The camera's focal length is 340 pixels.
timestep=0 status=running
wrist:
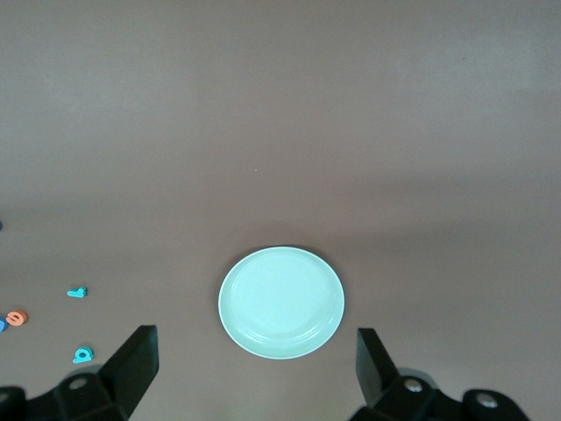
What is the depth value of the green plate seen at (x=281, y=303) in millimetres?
554 mm
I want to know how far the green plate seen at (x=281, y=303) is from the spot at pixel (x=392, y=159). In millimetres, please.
285 mm
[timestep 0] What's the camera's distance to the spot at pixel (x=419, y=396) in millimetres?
99 mm
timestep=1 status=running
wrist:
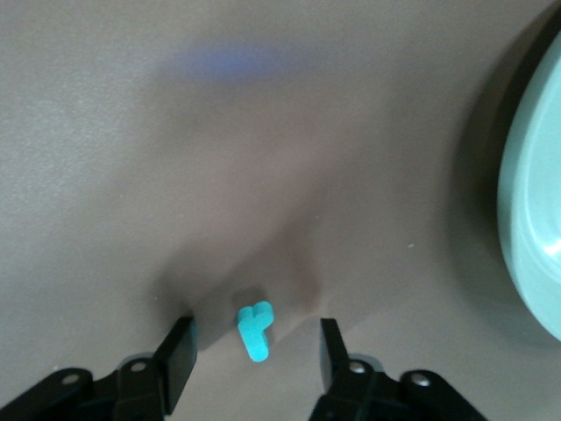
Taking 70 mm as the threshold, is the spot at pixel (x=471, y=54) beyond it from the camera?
yep
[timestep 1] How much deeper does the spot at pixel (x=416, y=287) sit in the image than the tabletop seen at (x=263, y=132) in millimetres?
33 mm
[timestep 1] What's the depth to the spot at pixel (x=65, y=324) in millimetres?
145 mm
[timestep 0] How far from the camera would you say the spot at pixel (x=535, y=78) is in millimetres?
477 mm
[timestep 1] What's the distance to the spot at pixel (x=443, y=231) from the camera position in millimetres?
159 mm
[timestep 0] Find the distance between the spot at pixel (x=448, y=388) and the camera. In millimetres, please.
612 mm
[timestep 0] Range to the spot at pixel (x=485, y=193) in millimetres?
519 mm
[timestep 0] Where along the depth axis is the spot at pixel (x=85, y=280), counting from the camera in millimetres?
540 mm
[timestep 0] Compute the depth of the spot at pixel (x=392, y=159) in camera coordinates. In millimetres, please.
502 mm
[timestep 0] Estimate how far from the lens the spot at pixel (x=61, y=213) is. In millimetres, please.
511 mm
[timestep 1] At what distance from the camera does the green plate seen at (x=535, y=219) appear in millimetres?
154 mm
